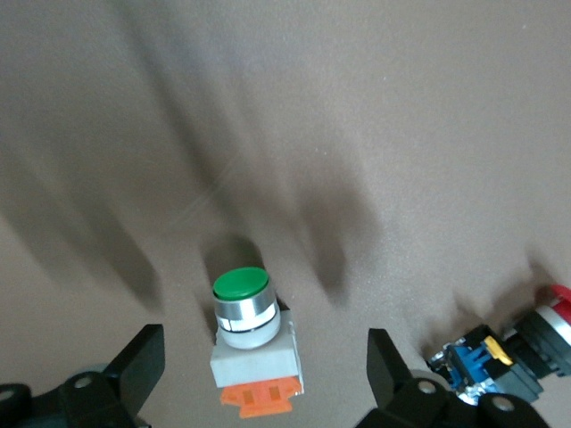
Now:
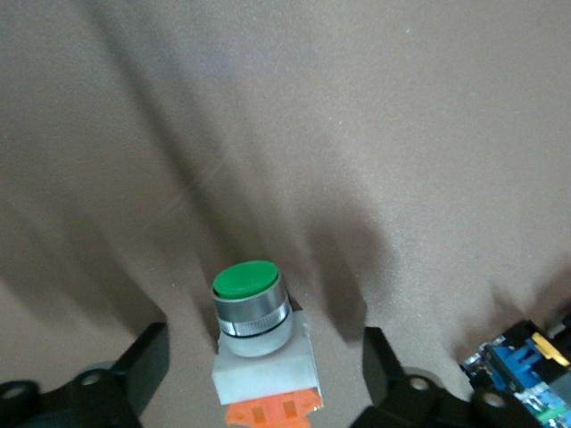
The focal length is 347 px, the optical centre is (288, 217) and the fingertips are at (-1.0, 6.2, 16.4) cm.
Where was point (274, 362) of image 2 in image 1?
[263, 354]
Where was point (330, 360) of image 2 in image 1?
[313, 353]
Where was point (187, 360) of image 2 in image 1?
[189, 349]
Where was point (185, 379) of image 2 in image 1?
[186, 365]
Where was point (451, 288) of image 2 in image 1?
[419, 295]
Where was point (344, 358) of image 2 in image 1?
[325, 351]
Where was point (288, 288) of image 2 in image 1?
[278, 290]
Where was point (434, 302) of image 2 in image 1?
[405, 306]
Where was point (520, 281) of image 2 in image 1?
[480, 291]
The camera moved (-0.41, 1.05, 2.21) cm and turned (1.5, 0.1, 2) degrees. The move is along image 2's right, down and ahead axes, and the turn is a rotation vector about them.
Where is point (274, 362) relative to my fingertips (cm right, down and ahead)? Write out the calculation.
Same point in image 1: (263, 354)
Lens distortion: small
With the camera's turn undone = (263, 354) rotated by (-1.5, -0.1, -2) degrees = (267, 365)
Shift in x = 267 - 274 = -7 px, too small to triangulate
Estimated depth ~ 12.0 cm
Right of the camera = (x - centre x) * depth / focal length = (274 - 288) * 12.0 / 347 = -0.5 cm
Down from the camera = (y - centre y) * depth / focal length = (362 - 217) * 12.0 / 347 = 5.0 cm
Offset = (right, down, depth) - fingertips = (-0.5, 5.0, 12.0) - (-1.0, 6.2, 16.4) = (0.5, -1.2, -4.4) cm
Is that point where the fingertips would close? maybe
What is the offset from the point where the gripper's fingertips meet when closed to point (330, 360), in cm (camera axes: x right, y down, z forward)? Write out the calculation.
Same point in image 1: (313, 353)
Lens distortion: small, but the shift is too small to rely on once the turn is undone
Estimated depth ~ 15.7 cm
Right of the camera = (x - centre x) * depth / focal length = (330 - 288) * 15.7 / 347 = 1.9 cm
Down from the camera = (y - centre y) * depth / focal length = (360 - 217) * 15.7 / 347 = 6.5 cm
Offset = (right, down, depth) - fingertips = (1.9, 6.5, 15.7) - (-1.0, 6.2, 16.4) = (2.9, 0.3, -0.7) cm
Is that point where the fingertips would close? maybe
